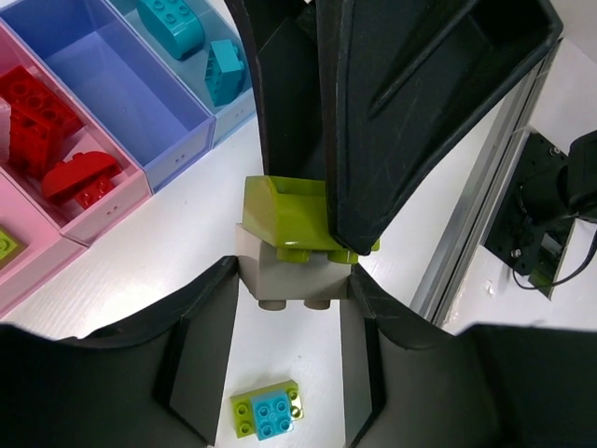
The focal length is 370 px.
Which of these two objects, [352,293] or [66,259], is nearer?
[352,293]

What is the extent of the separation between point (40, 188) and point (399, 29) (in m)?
0.339

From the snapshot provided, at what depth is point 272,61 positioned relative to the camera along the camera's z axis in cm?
13.8

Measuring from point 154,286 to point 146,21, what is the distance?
266 millimetres

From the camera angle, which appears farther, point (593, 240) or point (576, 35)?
point (576, 35)

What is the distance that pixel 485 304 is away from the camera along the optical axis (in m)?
0.438

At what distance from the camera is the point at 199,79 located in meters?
0.387

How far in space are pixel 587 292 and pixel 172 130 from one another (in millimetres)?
565

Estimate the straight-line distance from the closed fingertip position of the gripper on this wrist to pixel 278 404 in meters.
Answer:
0.219

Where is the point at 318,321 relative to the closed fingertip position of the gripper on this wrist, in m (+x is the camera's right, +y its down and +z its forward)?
(0.027, 0.081, 0.232)

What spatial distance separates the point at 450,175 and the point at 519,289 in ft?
0.551

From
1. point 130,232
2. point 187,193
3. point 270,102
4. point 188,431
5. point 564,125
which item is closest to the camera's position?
point 188,431

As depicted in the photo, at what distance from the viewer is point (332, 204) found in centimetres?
9.8

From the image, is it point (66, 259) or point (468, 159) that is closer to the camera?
point (66, 259)

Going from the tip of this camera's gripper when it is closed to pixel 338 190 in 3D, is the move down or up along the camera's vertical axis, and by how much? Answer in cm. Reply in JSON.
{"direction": "up", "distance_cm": 2.6}

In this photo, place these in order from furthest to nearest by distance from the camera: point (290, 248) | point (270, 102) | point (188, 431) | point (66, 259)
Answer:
point (66, 259)
point (270, 102)
point (290, 248)
point (188, 431)

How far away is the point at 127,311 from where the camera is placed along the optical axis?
1.086 ft

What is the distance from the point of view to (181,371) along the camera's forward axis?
67mm

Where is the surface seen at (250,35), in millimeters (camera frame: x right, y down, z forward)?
(-18, -72, 137)

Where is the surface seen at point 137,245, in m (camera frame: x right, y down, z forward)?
(-0.151, 0.017, 0.344)

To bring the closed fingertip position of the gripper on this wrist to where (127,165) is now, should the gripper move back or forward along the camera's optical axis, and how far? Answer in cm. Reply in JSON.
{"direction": "forward", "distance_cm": 15.8}

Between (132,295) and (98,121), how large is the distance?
0.154m

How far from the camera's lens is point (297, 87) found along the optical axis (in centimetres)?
14.3

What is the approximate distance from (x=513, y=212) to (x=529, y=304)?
119 millimetres

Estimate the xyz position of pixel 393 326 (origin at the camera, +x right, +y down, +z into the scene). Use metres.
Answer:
(0.021, 0.022, 0.081)

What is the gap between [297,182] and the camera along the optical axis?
11.1cm

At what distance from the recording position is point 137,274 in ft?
1.112
